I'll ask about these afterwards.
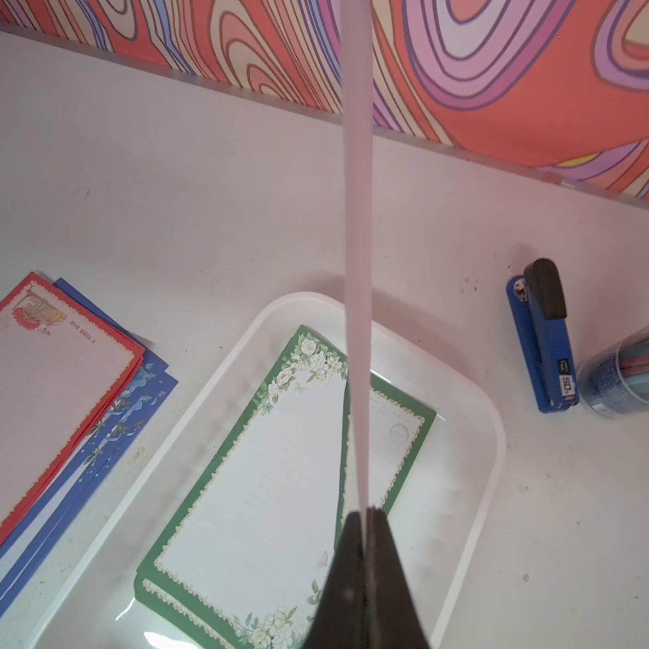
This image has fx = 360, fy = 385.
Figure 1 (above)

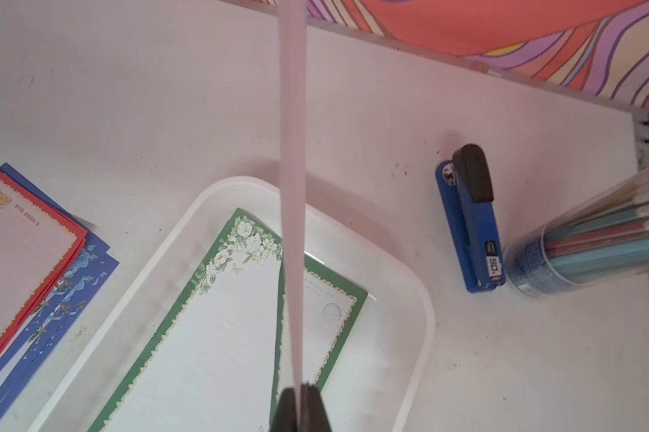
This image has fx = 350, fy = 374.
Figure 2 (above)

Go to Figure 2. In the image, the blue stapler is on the right.
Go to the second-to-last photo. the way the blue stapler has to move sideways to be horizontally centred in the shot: left.
